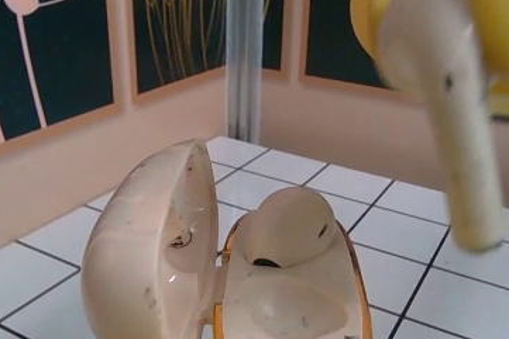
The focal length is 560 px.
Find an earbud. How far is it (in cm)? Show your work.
Location: (293, 224)
Endpoints: (249, 222), (334, 233)
Span in the image = sqrt((334 - 249)^2 + (233 - 222)^2) = 86 px
Physical span ≈ 1.5 cm
Distance from the camera = focal length * physical span / span in the image = 560 * 1.5 / 86 = 9.8 cm
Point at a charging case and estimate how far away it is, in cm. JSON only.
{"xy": [293, 336], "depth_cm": 7.6}
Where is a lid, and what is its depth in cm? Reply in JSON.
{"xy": [150, 263], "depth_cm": 6.7}
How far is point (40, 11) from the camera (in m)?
0.558
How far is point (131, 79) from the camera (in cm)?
70.2
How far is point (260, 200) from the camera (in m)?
0.712
